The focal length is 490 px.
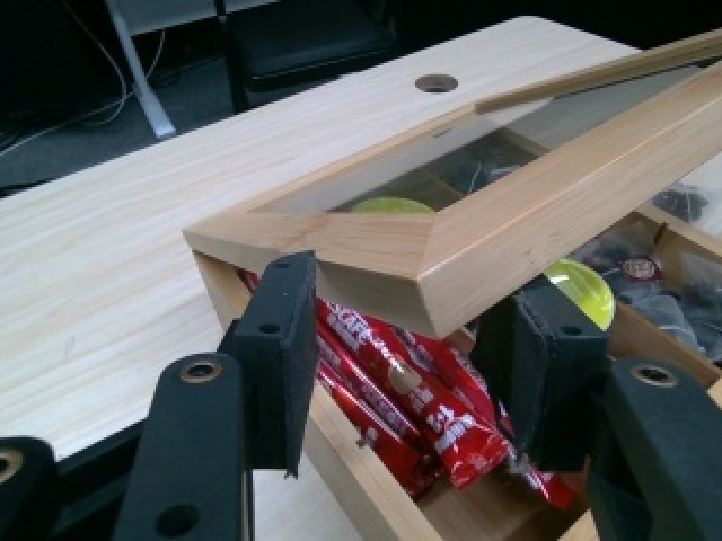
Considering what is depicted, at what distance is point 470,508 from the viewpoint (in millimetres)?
236

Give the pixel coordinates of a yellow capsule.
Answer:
[583, 291]

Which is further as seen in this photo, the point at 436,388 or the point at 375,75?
the point at 375,75

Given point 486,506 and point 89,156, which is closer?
point 486,506

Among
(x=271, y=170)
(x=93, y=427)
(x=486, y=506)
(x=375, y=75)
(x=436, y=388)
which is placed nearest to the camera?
(x=436, y=388)

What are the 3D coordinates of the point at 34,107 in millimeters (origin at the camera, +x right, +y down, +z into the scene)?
(-1152, -578, 1711)

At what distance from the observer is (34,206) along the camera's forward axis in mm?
437

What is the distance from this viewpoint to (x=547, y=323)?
0.248 feet

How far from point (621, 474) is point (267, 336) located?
5.3cm

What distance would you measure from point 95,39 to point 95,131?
352 mm

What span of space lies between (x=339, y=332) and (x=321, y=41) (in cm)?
115.8

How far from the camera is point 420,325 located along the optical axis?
0.09 m

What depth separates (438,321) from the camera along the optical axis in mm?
83

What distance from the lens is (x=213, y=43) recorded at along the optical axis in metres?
2.31

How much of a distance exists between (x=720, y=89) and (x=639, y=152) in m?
0.04

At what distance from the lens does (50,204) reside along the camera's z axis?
17.30 inches

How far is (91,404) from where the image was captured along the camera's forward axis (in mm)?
292

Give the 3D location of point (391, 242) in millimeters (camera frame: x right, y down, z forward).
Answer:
(6, -5, 95)
